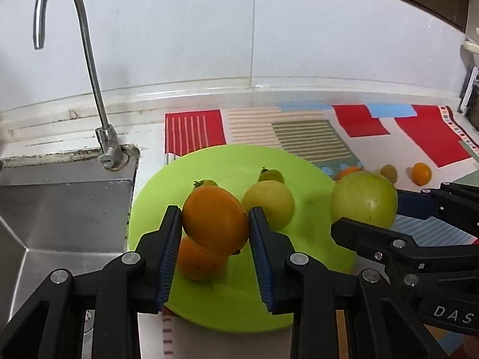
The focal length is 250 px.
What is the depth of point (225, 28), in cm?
33.5
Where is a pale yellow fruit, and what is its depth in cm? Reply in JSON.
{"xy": [271, 195], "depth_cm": 20.6}
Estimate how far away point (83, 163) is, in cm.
33.7
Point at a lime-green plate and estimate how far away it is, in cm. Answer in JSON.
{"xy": [227, 303], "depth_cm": 16.1}
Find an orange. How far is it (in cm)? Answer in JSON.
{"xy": [213, 217], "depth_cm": 11.0}
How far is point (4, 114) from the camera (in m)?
0.35
